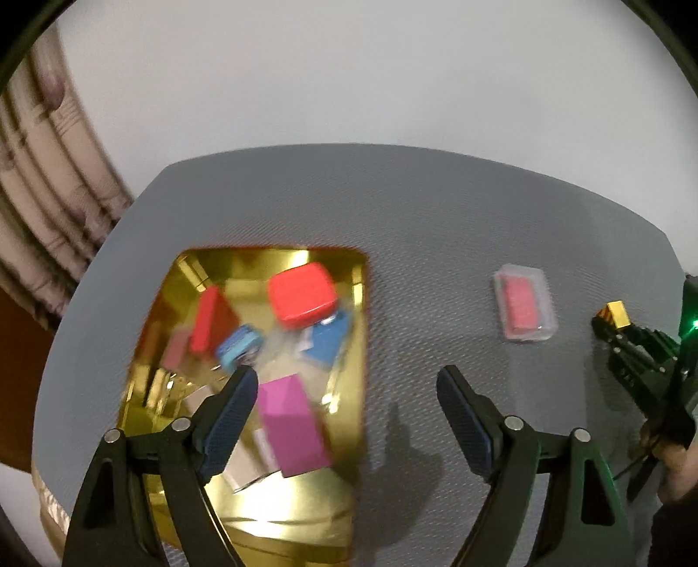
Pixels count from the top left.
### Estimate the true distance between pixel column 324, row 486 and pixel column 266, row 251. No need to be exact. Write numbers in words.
Eighteen centimetres

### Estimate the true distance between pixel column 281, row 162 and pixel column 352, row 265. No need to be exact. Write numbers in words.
Twenty-six centimetres

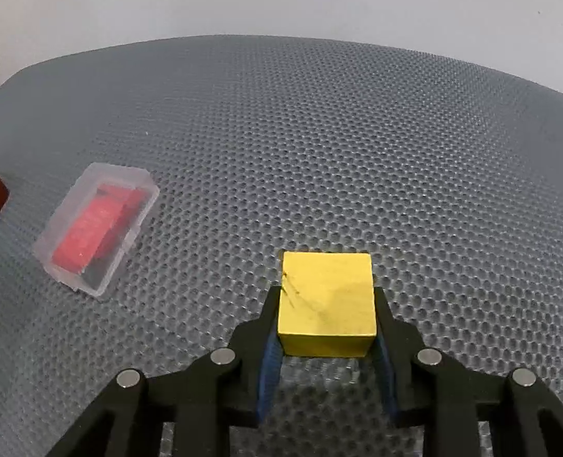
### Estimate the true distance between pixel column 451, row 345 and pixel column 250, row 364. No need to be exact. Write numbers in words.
Eleven centimetres

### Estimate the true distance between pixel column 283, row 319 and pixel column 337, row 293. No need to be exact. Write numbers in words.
Two centimetres

